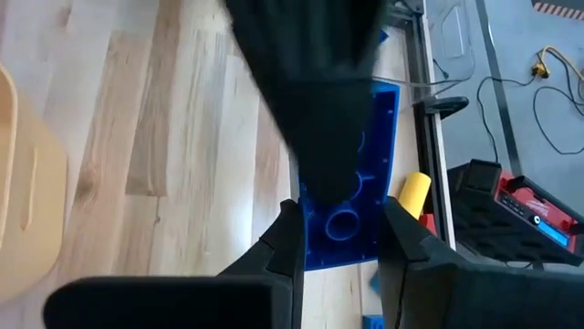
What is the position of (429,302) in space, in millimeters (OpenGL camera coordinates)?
(24, -24, -52)

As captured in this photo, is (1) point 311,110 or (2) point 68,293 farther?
(1) point 311,110

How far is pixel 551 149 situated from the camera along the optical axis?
174.8 centimetres

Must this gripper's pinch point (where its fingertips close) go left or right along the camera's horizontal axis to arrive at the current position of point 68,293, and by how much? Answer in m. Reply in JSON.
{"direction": "left", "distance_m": 0.037}

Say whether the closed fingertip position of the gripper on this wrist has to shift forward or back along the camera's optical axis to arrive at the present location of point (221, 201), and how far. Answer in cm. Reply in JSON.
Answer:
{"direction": "forward", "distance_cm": 21.2}

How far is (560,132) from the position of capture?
5.940 ft

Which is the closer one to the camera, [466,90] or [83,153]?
[83,153]

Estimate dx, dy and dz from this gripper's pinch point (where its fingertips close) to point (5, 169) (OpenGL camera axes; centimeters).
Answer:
(-18.2, 1.6, -6.3)

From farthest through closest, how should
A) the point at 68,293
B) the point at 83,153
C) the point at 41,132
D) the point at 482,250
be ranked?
1. the point at 482,250
2. the point at 83,153
3. the point at 41,132
4. the point at 68,293

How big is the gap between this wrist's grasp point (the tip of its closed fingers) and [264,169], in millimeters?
240

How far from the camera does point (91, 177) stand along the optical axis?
29.2 cm

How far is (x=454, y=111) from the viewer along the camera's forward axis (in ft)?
1.388

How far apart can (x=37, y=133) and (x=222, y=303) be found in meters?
0.264

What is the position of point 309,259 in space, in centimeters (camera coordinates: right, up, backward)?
(0.5, -3.2, -10.0)

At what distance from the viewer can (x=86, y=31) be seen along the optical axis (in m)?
0.328

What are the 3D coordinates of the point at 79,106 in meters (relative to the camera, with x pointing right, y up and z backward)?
(-0.227, 0.062, -0.306)

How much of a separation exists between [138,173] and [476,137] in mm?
1742

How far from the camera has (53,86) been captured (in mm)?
304

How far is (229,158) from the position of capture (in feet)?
1.102

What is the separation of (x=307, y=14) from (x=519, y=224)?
4.215 ft

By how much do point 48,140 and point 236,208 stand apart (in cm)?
17.6

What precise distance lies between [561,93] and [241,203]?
2.450m

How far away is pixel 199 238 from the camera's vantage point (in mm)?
306

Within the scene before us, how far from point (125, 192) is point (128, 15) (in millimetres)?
211

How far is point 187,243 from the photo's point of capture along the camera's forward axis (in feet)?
0.989

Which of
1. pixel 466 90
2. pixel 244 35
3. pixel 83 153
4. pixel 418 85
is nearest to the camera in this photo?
pixel 244 35

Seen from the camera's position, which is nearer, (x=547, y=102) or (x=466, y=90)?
(x=466, y=90)
